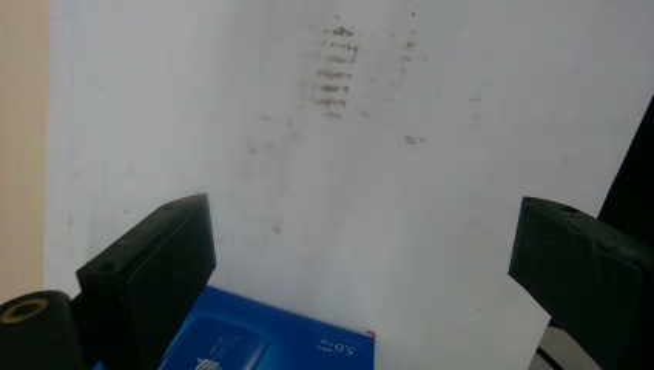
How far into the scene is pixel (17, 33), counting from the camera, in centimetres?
About 31.2 cm
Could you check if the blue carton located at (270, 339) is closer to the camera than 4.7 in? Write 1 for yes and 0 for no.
0
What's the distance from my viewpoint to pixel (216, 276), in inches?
About 13.1 in
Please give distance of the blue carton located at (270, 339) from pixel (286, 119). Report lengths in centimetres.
About 18.9 cm
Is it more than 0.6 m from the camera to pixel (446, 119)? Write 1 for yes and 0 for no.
0
